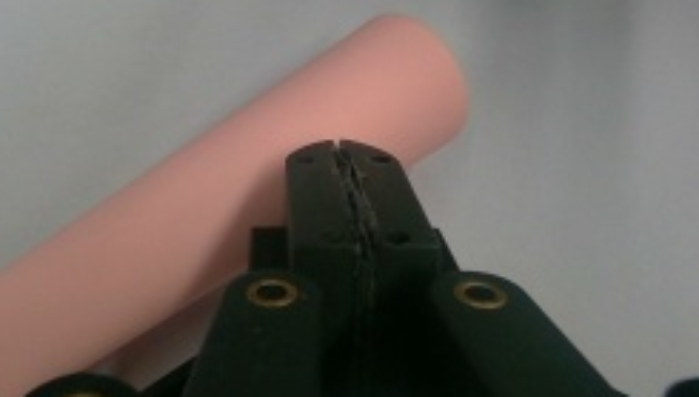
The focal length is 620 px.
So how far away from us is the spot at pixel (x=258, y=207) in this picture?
Approx. 9.7 cm
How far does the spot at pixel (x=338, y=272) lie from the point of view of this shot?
Approx. 7.6 cm
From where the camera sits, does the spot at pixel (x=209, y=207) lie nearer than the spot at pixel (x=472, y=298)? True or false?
False
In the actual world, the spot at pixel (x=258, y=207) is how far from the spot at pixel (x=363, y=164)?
Approx. 1.8 cm
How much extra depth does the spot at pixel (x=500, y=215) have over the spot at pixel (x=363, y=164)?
Approx. 4.9 cm
